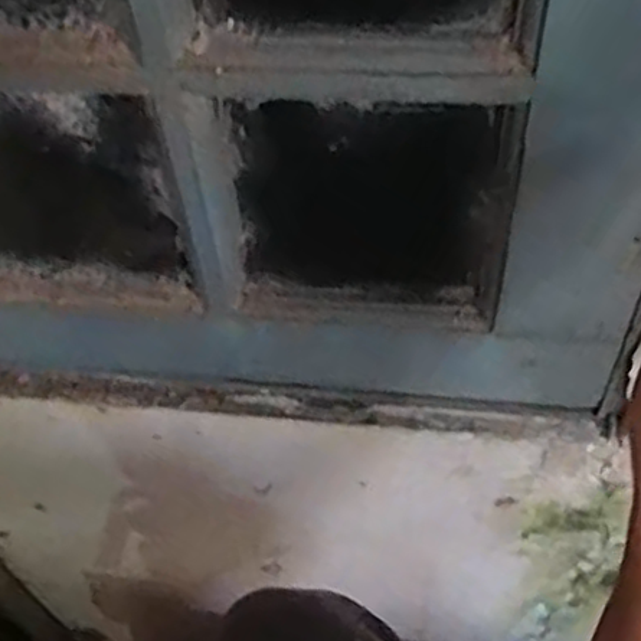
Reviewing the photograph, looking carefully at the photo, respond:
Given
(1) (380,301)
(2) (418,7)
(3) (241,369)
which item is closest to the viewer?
(2) (418,7)

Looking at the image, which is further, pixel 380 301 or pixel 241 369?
pixel 241 369

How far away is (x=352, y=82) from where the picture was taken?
1.431 ft

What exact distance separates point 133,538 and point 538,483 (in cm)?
43.8

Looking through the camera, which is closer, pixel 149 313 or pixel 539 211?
pixel 539 211

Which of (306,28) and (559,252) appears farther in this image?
(559,252)

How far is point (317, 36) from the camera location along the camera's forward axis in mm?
420

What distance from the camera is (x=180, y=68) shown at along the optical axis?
0.42 metres

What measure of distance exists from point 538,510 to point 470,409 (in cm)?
15.6

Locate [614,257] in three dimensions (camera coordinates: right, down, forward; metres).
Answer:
(0.159, -0.034, 0.489)

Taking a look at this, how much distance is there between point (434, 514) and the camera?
2.452 ft

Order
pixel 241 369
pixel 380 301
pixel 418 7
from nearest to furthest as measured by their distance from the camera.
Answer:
1. pixel 418 7
2. pixel 380 301
3. pixel 241 369

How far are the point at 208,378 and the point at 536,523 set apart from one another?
0.30 metres

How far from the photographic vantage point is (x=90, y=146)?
50.0cm

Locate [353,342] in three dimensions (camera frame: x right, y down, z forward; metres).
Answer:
(0.023, 0.015, 0.610)

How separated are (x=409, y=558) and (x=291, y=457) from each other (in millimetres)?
181

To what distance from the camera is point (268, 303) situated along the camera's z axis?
22.82 inches

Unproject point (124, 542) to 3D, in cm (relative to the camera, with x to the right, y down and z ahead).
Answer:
(-20.1, 22.9, 90.7)

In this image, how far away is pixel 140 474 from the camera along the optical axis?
750 millimetres

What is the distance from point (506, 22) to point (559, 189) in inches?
3.70

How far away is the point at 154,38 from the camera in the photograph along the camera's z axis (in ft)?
1.35

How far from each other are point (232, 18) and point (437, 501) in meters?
0.44

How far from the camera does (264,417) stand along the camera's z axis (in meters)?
0.66
